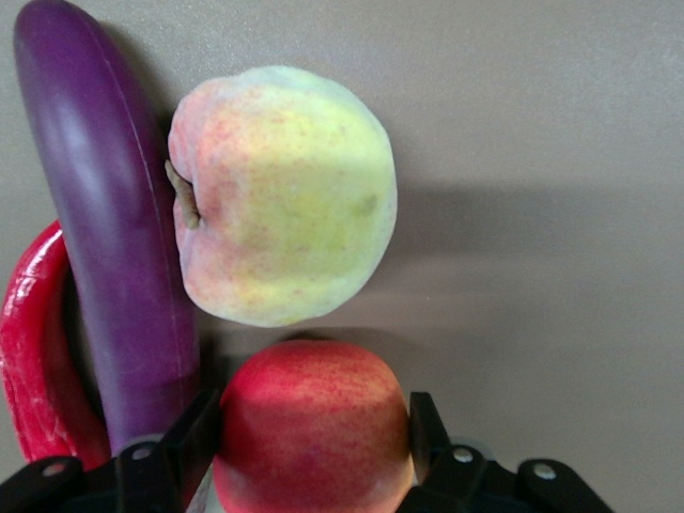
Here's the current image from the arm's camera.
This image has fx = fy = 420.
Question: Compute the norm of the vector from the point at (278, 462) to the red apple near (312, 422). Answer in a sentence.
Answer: Measured in 3D, the distance from the point at (278, 462) to the red apple near (312, 422) is 16 mm.

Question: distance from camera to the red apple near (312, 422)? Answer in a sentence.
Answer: Measured from the camera, the red apple near (312, 422) is 131 mm away.

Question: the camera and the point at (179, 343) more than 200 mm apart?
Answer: no

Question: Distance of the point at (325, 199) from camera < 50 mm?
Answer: no

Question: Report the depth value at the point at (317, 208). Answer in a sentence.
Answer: In camera coordinates, the point at (317, 208) has a depth of 104 mm.

